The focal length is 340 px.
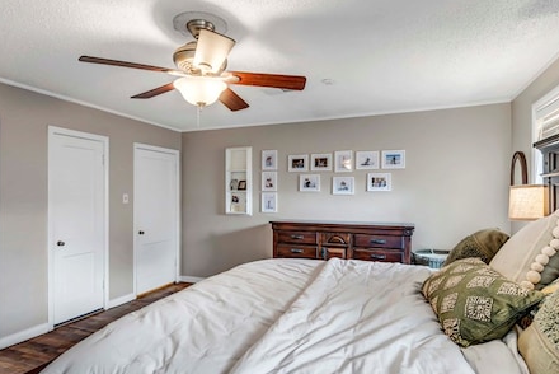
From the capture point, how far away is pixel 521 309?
1.22 metres

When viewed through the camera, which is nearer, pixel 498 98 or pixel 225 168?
pixel 498 98

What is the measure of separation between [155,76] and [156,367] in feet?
8.02

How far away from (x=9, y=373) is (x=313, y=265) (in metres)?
2.48

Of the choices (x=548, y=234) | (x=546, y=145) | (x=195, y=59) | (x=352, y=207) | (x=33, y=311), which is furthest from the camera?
(x=352, y=207)

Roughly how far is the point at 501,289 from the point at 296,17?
1.65 m

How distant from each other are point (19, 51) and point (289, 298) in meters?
2.52

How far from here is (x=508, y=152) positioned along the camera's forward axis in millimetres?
3708

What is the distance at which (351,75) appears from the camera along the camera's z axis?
2910mm

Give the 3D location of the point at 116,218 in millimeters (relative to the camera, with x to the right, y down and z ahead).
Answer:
(-2001, 376, 4153)

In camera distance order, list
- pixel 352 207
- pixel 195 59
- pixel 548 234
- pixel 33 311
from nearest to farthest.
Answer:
pixel 548 234, pixel 195 59, pixel 33 311, pixel 352 207

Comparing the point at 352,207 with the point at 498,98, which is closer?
the point at 498,98

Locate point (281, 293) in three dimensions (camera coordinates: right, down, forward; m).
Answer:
(0.01, 0.58, 1.89)

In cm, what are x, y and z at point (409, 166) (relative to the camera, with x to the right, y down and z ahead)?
(155, -25, 410)

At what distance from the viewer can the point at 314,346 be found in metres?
1.21

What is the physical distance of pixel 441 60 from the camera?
258 centimetres

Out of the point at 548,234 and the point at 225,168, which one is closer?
the point at 548,234

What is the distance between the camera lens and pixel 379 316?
148 centimetres

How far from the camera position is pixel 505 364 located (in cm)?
106

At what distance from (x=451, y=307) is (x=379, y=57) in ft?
6.04

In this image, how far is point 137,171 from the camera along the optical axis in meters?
4.49

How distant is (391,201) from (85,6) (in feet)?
11.7

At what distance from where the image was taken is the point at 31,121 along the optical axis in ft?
10.5
